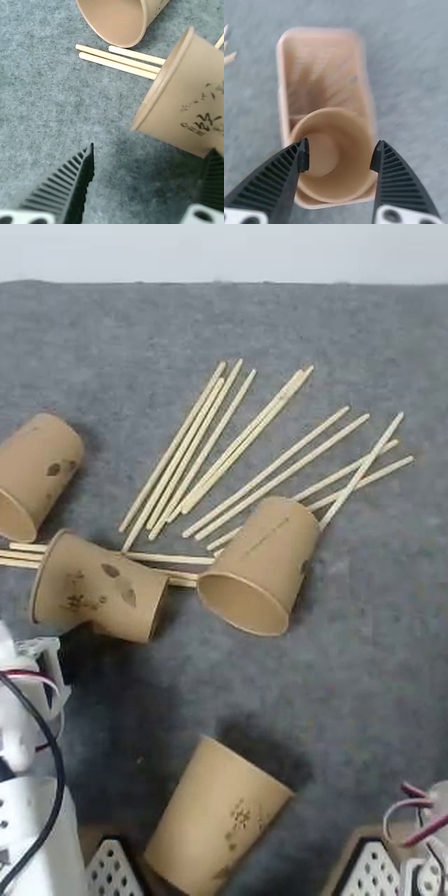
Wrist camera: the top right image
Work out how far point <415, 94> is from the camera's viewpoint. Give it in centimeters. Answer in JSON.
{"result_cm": 36.7}
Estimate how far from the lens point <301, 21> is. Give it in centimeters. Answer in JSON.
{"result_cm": 34.4}
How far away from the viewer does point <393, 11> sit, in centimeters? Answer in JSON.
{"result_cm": 38.6}
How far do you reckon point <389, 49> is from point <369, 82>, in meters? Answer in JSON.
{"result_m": 0.074}
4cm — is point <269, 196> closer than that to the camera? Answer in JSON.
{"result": false}
